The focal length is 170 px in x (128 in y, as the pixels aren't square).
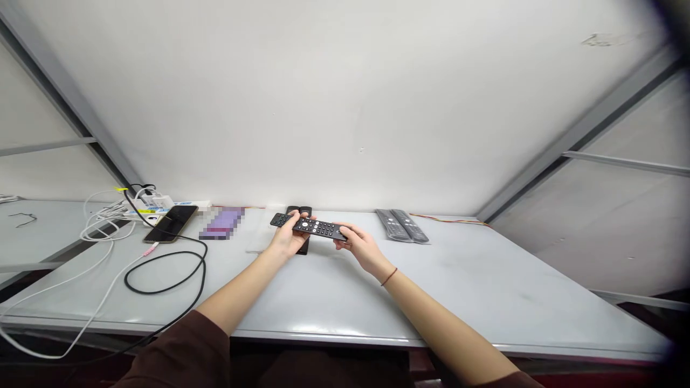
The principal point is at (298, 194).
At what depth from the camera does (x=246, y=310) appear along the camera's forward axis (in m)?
0.270

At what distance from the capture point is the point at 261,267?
301 millimetres

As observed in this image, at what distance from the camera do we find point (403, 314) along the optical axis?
0.278m

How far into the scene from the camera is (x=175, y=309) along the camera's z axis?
286 mm

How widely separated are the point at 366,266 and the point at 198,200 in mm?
566

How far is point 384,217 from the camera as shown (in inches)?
20.80

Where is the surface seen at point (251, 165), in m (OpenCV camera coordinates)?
(-0.152, -0.125, 0.556)

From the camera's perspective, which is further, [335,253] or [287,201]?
[287,201]

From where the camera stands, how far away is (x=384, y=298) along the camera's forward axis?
0.999 ft

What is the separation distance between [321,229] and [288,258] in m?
0.099

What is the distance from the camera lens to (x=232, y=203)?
23.91 inches

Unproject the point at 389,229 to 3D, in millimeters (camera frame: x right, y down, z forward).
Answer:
(253, 129, 470)

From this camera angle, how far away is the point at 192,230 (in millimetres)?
471

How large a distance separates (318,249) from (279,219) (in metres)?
0.147

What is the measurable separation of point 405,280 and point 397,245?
186 millimetres

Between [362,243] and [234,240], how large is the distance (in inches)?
12.96

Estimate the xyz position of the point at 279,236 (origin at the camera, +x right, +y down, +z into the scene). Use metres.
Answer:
(-0.036, 0.111, 0.341)

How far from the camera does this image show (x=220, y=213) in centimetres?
54.8

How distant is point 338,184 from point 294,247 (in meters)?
0.333
